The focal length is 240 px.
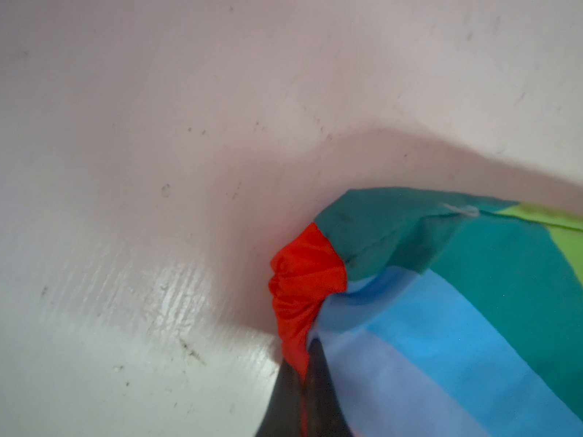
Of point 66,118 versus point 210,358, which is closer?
point 66,118

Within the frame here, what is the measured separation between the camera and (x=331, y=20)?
83mm

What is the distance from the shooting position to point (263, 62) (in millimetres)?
83

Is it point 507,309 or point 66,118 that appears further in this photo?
point 507,309

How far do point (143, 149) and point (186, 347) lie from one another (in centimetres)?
7.2

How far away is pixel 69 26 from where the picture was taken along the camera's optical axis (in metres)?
0.075

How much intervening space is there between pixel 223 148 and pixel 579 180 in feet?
0.509

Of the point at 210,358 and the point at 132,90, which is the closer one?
the point at 132,90

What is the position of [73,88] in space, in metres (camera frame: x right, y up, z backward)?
(-0.068, 0.038, -0.078)

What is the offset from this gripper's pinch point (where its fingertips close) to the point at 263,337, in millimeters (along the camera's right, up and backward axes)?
(-14, 3, -7)

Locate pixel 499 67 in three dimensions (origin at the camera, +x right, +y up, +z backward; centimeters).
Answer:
(8.2, 5.6, -9.3)

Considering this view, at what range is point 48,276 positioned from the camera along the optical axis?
0.087m

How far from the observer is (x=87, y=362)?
0.095 meters

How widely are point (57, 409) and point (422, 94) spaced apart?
0.179 meters

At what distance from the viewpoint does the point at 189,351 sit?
0.099 meters

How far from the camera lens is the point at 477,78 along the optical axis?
3.65 inches

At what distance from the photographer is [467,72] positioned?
92mm

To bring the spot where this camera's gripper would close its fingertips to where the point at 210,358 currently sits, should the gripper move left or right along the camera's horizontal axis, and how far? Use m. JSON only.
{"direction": "left", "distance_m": 0.035}

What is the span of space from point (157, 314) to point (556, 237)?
0.536 ft

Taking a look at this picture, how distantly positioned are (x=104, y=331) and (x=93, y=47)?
9.1 cm

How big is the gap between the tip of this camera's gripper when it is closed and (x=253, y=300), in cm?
2.6

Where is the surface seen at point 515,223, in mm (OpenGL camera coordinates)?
(88, -2, -93)

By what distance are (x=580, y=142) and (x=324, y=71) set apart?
118 mm

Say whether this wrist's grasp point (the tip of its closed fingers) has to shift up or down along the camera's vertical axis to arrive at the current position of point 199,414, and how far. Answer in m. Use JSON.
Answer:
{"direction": "down", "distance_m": 0.028}

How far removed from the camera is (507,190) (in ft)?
0.334
